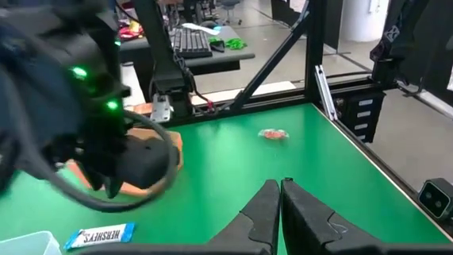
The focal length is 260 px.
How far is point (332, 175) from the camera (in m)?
0.476
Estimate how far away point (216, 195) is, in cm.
45.0
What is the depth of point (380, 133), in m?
2.002
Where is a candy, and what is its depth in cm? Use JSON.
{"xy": [115, 233], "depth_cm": 38.4}
